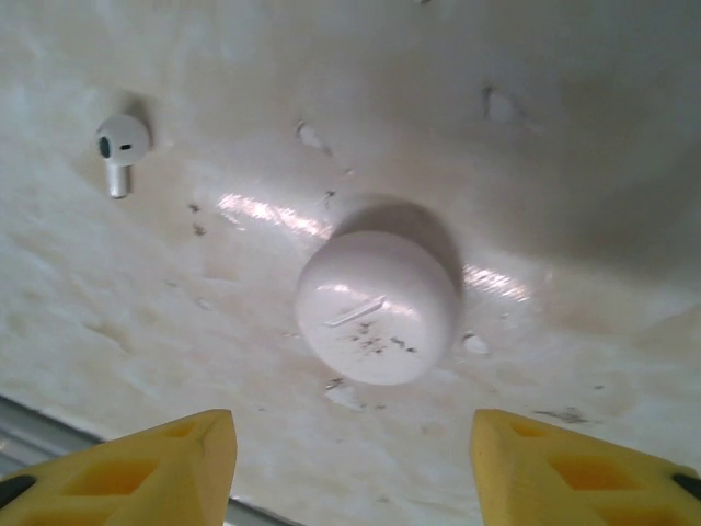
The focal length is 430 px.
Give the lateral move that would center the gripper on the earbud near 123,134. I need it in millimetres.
I'd say 69 millimetres left.
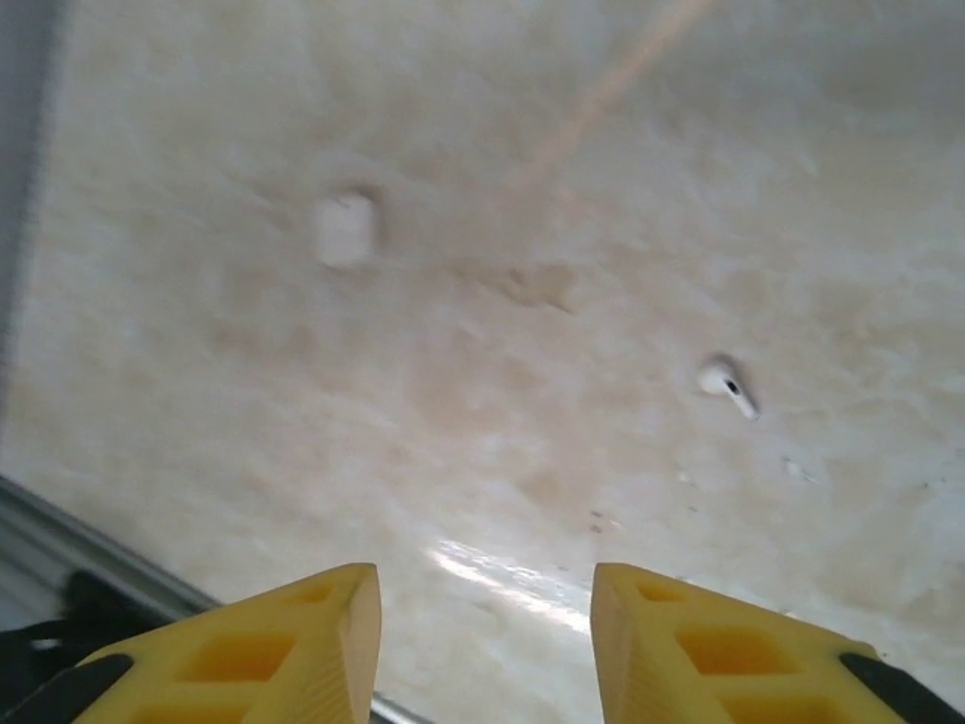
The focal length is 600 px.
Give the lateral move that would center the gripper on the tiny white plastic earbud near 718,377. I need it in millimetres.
I'd say 119 millimetres right.
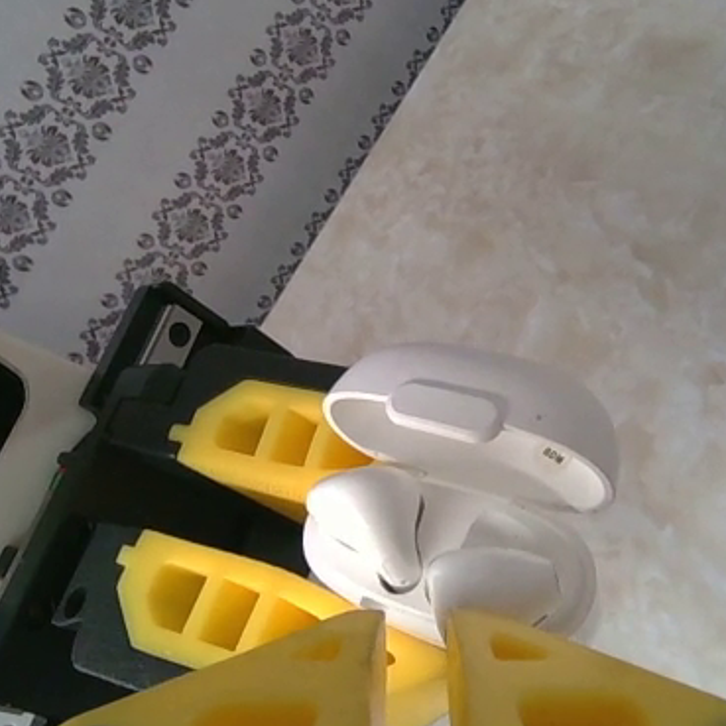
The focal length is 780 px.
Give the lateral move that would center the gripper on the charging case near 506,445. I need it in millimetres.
I'd say 12 millimetres right.
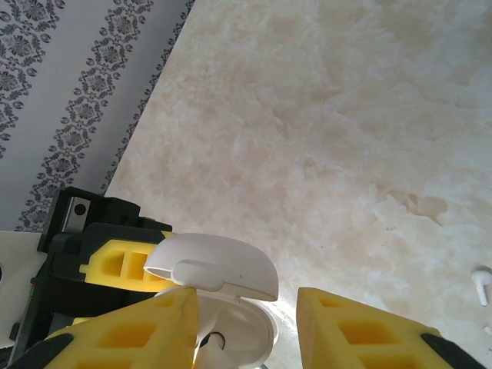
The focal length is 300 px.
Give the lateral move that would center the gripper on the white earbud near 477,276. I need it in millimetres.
I'd say 230 millimetres right.
